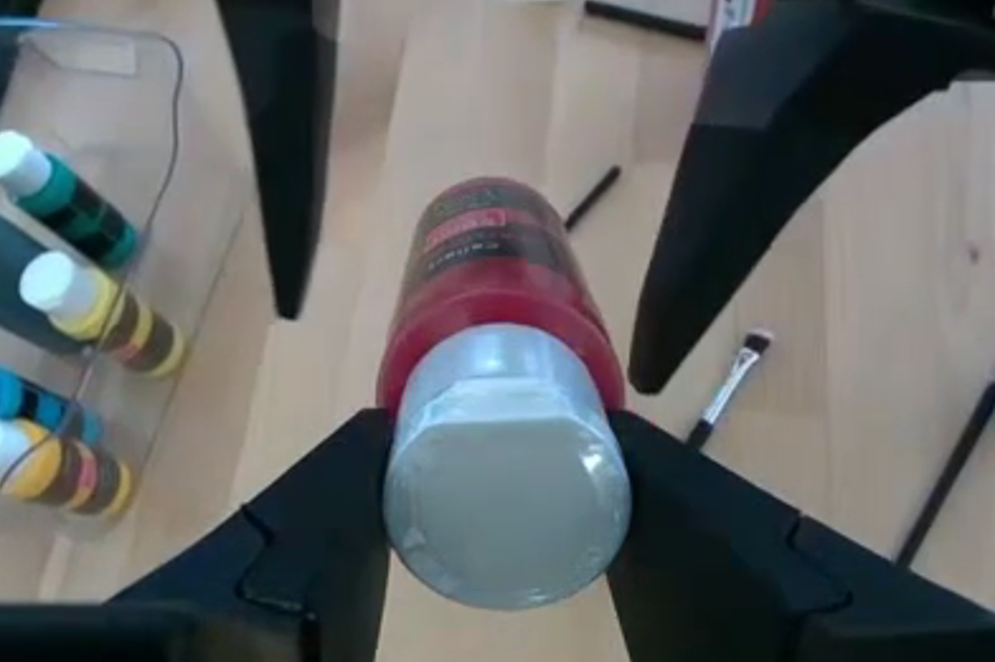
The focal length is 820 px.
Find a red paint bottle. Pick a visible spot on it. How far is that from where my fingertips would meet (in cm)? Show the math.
Where the fingertips would meet: at (489, 445), depth ≈ 11.0 cm
Red paint bottle: at (498, 374), depth ≈ 9.1 cm
Forward = object depth - fingertip depth = 9.1 - 11.0 = -1.9 cm
Right of the fingertips ≈ -0.1 cm
Down from the fingertips ≈ -1.1 cm
Total distance = √(forward² + right² + down²) = √((-1.9)² + (-0.1)² + (-1.1)²) = 2.2 cm
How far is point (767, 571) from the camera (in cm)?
6.4
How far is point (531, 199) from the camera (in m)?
0.15
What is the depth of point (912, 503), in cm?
34.8
